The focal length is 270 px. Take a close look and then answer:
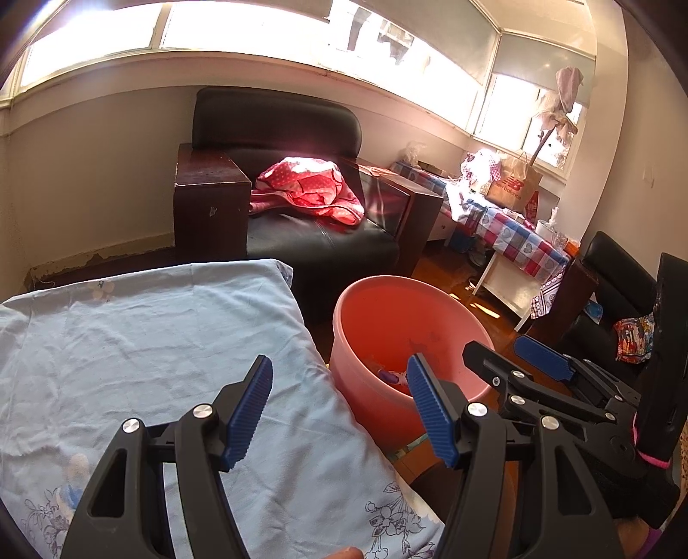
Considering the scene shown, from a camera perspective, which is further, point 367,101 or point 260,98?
point 367,101

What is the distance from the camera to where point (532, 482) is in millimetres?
46

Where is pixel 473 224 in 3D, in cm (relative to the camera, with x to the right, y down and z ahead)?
(76.0, -39.1, 136.3)

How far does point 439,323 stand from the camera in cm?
40.8

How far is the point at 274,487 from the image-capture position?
0.550 feet

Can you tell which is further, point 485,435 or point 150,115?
point 150,115

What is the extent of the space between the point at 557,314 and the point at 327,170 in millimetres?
1275

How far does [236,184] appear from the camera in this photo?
0.52 m

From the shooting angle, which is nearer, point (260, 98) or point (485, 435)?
point (485, 435)

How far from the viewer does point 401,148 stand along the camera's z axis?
1640 mm

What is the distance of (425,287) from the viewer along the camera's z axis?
0.40 m

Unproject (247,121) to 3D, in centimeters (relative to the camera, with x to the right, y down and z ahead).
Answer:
(-37.3, -67.8, 84.5)

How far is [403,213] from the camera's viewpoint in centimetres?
88.5

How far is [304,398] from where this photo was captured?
24.7 centimetres

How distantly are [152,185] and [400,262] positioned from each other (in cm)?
115.5

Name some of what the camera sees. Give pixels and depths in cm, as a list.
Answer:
- bucket (378, 310): 40.8 cm

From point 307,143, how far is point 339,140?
17.3 centimetres

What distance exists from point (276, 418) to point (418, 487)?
205mm
